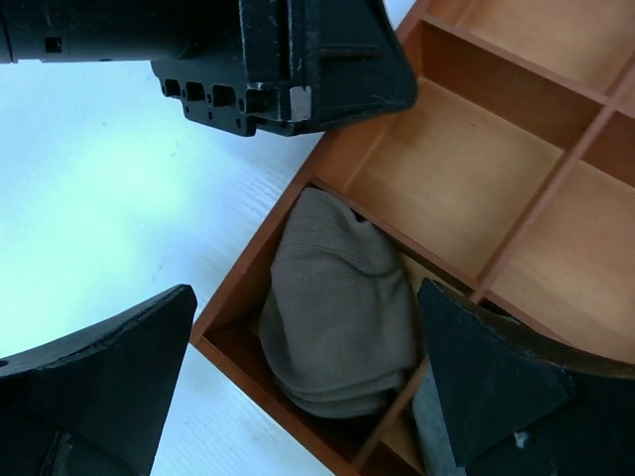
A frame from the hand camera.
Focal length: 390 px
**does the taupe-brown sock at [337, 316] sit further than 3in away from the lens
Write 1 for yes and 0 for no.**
1

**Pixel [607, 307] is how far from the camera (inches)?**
6.8

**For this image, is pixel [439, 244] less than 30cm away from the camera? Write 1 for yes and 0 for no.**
1

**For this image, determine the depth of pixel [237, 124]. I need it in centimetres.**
12.7

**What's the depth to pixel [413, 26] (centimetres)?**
17.0

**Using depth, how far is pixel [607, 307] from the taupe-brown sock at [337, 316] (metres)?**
0.124

